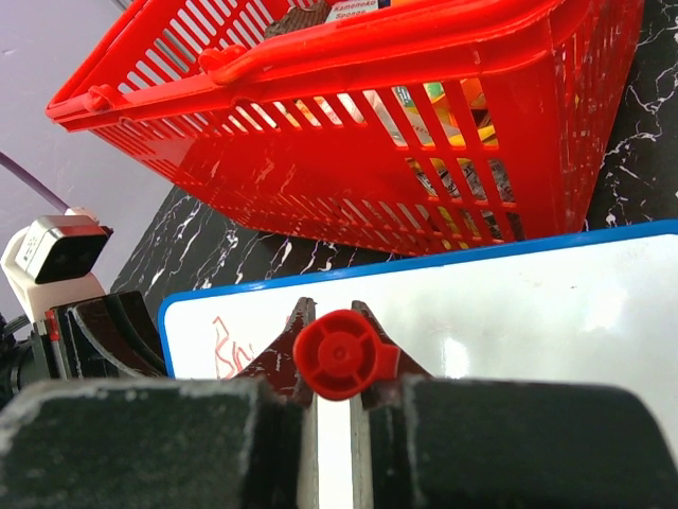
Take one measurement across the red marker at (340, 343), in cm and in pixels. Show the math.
True size ≈ 1.5 cm
Edges: (328, 314), (361, 391)
Apparent size = sqrt((361 - 328)^2 + (391 - 314)^2) = 84 px
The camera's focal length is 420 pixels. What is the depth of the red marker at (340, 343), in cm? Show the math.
Depth = focal length * true size / apparent size = 420 * 1.5 / 84 = 7.5 cm
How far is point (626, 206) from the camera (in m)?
0.306
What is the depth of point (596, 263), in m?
0.163
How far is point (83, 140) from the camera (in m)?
0.641
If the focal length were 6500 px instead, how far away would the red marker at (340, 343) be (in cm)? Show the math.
Depth = focal length * true size / apparent size = 6500 * 1.5 / 84 = 116.1 cm
